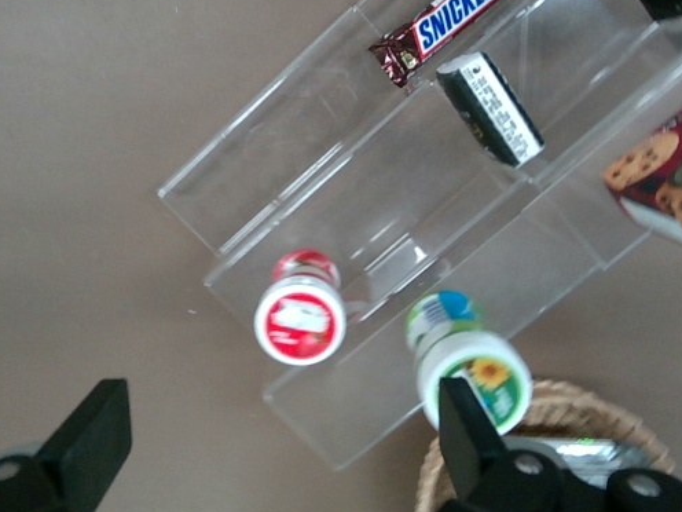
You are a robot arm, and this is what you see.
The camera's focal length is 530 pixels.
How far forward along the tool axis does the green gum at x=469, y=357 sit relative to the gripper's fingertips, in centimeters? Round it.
About 11 cm along the axis.
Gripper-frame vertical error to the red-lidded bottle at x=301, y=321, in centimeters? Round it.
It's 4 cm down in the gripper's frame.
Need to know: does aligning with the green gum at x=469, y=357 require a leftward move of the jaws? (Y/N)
N
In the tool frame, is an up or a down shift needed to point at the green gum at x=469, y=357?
You'd move down.
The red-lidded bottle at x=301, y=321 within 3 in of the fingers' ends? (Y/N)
N
